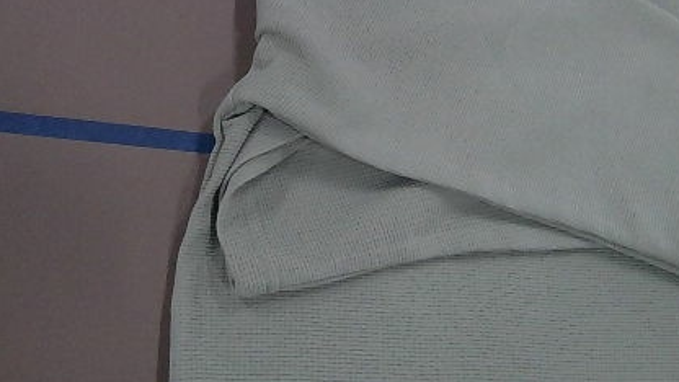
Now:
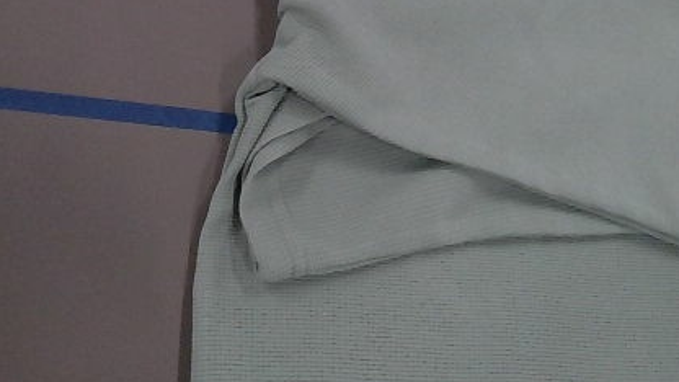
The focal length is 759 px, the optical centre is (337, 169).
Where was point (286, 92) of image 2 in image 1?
[262, 113]
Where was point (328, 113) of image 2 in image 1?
[303, 133]
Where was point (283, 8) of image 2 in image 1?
[260, 32]
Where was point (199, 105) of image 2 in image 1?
[179, 126]
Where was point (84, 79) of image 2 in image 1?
[66, 101]
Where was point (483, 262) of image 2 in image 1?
[452, 276]
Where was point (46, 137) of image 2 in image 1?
[30, 158]
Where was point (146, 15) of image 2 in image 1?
[127, 38]
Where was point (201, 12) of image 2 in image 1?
[181, 35]
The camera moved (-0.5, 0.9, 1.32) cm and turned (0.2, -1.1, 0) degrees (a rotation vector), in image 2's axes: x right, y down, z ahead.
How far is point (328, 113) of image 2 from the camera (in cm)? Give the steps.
In image 1: (303, 133)
Lens distortion: small
With the camera's turn undone = (303, 133) rotated by (-0.2, 1.1, 0) degrees = (318, 136)
Shift in y = 136 - 113 = 23 px
Pixels from centre = 136 - 169 = -33 px
Depth = (focal length · move down - pixels from centre · move ahead) / shift = (759 · 0.9 - (-33) · 1.32) / 23 = (683.1 - (-43.56)) / 23 = 726.66 / 23 = 31.6 cm
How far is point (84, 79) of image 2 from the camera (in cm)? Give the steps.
In image 1: (66, 101)
Lens distortion: small
With the camera's turn undone = (66, 101) rotated by (-0.2, 1.1, 0) degrees = (82, 104)
Shift in y = 104 - 79 = 25 px
Pixels from centre = 104 - 169 = -65 px
Depth = (focal length · move down - pixels from centre · move ahead) / shift = (759 · 0.9 - (-65) · 1.32) / 25 = (683.1 - (-85.8)) / 25 = 768.9 / 25 = 30.8 cm
